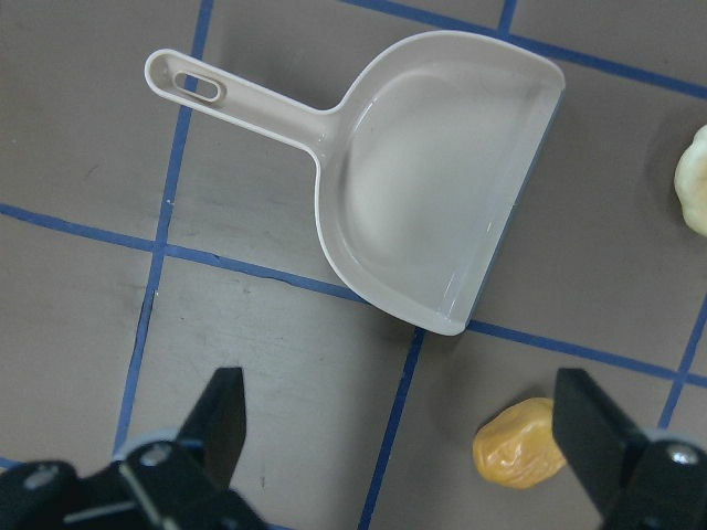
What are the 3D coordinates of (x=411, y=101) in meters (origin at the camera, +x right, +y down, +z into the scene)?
(0.045, -0.140, 0.438)

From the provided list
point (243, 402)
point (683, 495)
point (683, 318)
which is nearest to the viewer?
point (683, 495)

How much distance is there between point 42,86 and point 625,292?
52.8cm

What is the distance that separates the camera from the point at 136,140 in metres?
0.427

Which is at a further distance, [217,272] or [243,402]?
[217,272]

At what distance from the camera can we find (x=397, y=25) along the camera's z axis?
0.430m

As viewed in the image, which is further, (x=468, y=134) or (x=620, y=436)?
(x=468, y=134)

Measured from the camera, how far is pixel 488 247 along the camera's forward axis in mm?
455

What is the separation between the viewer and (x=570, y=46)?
0.431m

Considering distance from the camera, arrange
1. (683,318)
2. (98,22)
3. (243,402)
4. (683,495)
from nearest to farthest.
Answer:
1. (683,495)
2. (243,402)
3. (98,22)
4. (683,318)

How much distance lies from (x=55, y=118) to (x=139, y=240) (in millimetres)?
120

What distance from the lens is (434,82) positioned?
43.6cm

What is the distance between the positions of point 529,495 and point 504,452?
0.197 ft

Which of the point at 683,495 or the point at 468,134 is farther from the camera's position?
the point at 468,134

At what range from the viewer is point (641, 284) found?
1.479 feet

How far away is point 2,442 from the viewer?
0.441 metres

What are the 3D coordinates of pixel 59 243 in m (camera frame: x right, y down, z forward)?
(-0.253, -0.017, 0.431)

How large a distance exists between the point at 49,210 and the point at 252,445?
26.8 centimetres

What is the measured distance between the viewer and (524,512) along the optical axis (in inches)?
18.88

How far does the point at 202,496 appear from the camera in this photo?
0.089 metres

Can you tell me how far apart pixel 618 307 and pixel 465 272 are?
0.452ft

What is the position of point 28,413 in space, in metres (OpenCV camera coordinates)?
(-0.286, 0.130, 0.440)

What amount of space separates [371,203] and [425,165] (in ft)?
0.189
